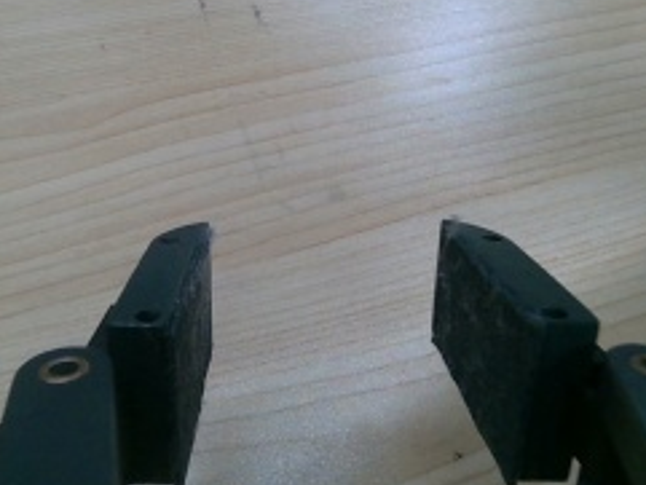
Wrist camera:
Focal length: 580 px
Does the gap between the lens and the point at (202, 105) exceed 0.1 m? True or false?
true

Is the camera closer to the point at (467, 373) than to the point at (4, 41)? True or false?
true

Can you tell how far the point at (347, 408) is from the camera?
0.141 m

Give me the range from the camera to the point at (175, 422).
0.075 m

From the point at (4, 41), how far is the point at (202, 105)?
0.090 m

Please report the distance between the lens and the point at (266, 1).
0.242 m

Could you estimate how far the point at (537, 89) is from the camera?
0.218 m

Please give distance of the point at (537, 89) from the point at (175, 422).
0.189 m

